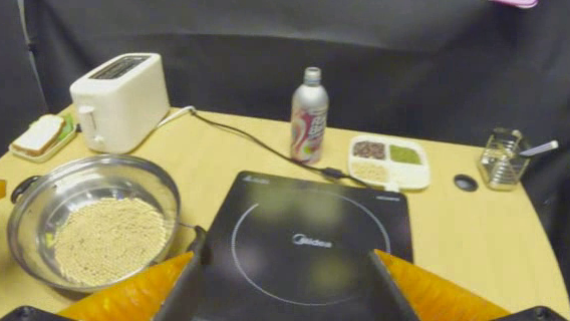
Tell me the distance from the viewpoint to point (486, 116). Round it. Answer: 72 cm.
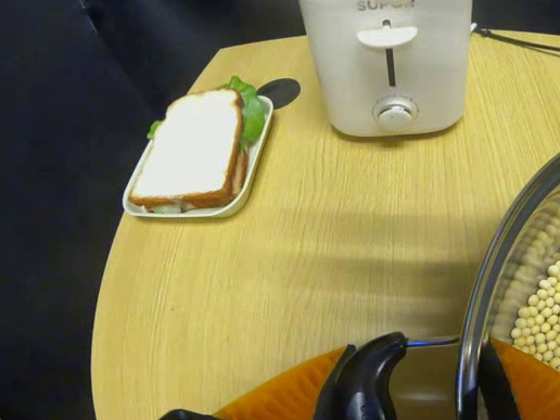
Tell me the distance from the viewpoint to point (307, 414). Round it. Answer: 10 cm.
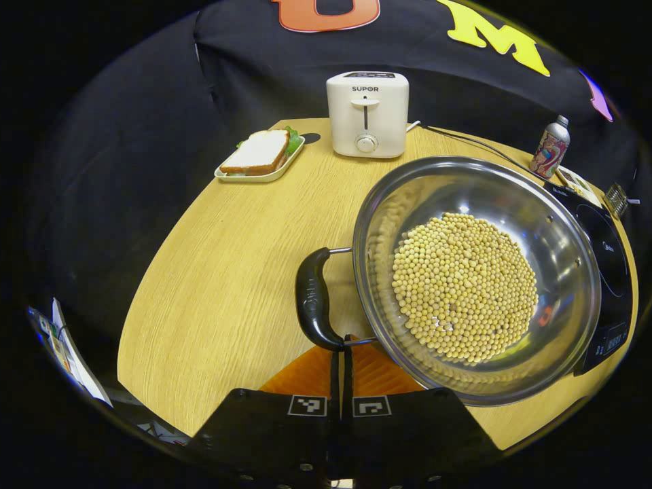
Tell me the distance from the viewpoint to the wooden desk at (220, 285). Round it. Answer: 22 cm.
